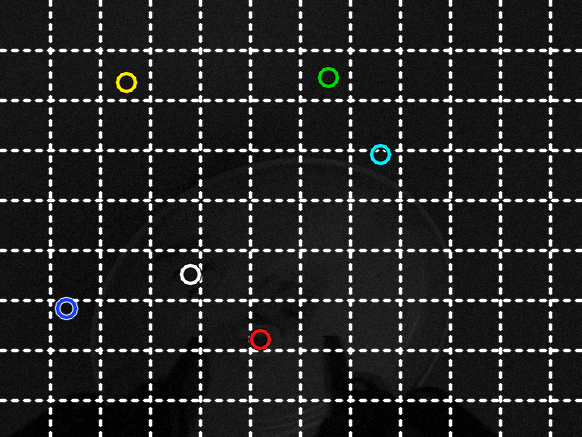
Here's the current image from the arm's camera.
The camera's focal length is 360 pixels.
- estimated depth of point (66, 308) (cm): 18.3
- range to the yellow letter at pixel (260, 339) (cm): 21.0
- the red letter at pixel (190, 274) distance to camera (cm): 18.4
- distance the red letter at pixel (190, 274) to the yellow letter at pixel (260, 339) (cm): 5.9
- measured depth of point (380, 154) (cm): 19.9
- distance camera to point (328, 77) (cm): 18.0
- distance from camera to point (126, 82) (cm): 15.9
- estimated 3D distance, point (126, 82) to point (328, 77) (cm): 9.4
